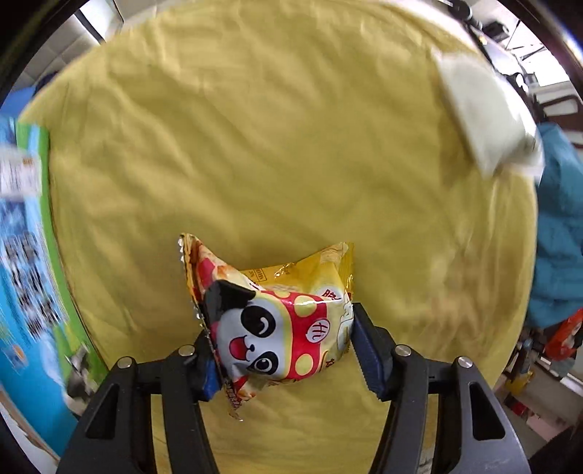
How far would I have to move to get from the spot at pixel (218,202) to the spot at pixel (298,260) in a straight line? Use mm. 50
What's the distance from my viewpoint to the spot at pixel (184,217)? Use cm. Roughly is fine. 10
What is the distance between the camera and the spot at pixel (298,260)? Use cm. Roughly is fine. 11
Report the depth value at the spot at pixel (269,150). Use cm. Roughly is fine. 10
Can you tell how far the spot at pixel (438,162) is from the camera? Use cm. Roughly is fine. 11
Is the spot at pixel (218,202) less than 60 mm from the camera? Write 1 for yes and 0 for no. 0
